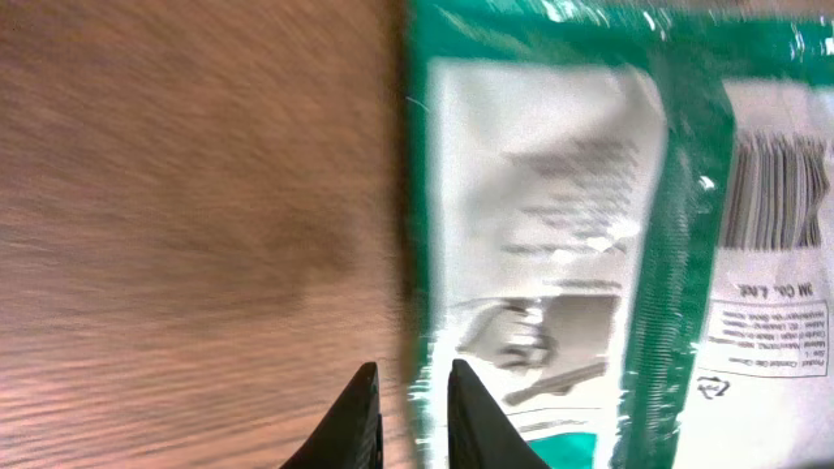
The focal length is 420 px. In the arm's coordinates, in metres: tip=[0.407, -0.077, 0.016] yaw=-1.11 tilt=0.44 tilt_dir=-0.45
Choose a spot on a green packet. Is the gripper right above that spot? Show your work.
Green packet: pixel (620, 125)
Going straight down, the gripper lands at: (381, 336)
Gap right in the picture: about 0.073 m
Gap up in the picture: about 0.061 m
Picture right, in the arm's axes = (cos(yaw), sin(yaw)) = (cos(-1.11), sin(-1.11)) = (0.445, -0.896)
Picture up, in the arm's axes = (-sin(yaw), cos(yaw)) = (0.896, 0.445)
Move = gap right * picture right + gap up * picture up = 0.073 * (0.445, -0.896) + 0.061 * (0.896, 0.445) = (0.087, -0.038) m
Goal = tip + move = (0.407, -0.077) + (0.087, -0.038) = (0.494, -0.115) m
Length of the move = sqrt(0.087^2 + (-0.038)^2) = 0.095 m
Lined up (within 0.02 m)? 0.095 >= 0.02, so no
